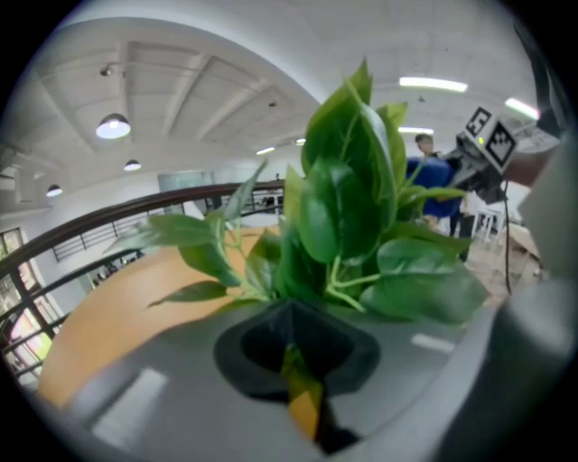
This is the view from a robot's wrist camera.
which of point (335, 241) and point (225, 157) does the camera see from farther away
Tell me briefly.
As for point (335, 241) and point (225, 157), the farther away is point (225, 157).

which of point (359, 229) and point (190, 185) does the camera see from farther away
Tell me briefly.
As for point (359, 229) and point (190, 185), the farther away is point (190, 185).

which of point (195, 161) and point (191, 124) does the camera see from farther away
Tell me briefly.
As for point (195, 161) and point (191, 124), the farther away is point (195, 161).

Tell me how far into the scene point (204, 132) sits, measured from the camera. Report lengths in m. Tell me briefly.
Looking through the camera, point (204, 132) is about 3.38 metres away.

distance from point (225, 157) to point (359, 229) (m)? Tell me briefly.
As the crow flies, point (225, 157) to point (359, 229) is 5.81 metres.

What is the distance between point (335, 241) and point (195, 161), measured point to point (m)? Tell me briefly.
Point (335, 241) and point (195, 161) sit about 5.74 metres from each other.

